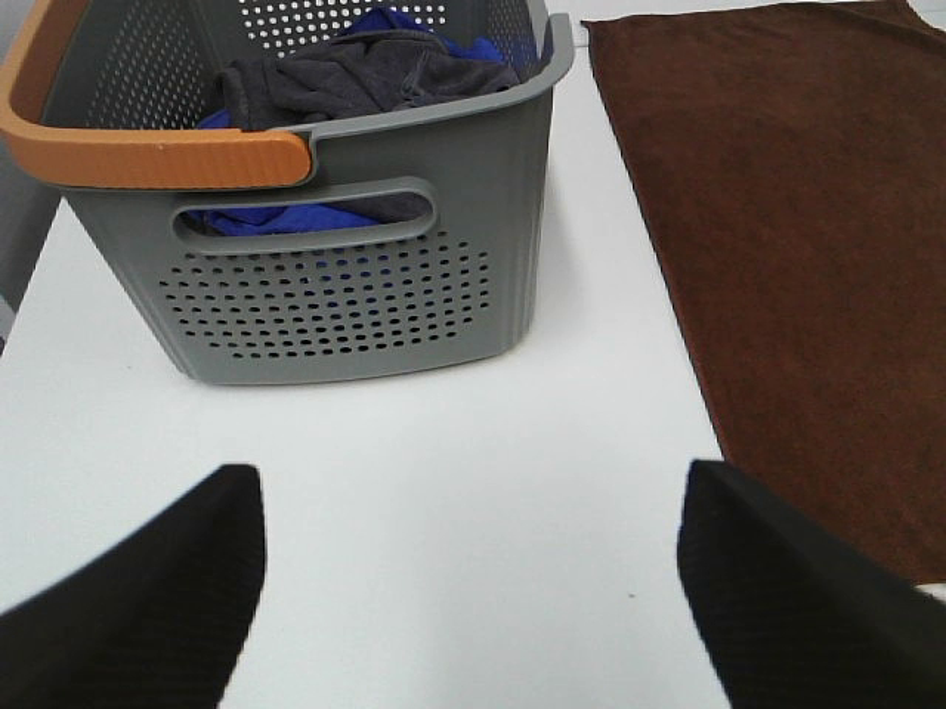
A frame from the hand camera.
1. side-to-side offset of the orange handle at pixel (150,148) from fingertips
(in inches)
5.1 to the left
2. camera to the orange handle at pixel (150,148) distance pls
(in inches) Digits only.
11.9
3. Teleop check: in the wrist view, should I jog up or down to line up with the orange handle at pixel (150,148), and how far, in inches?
1.3 up
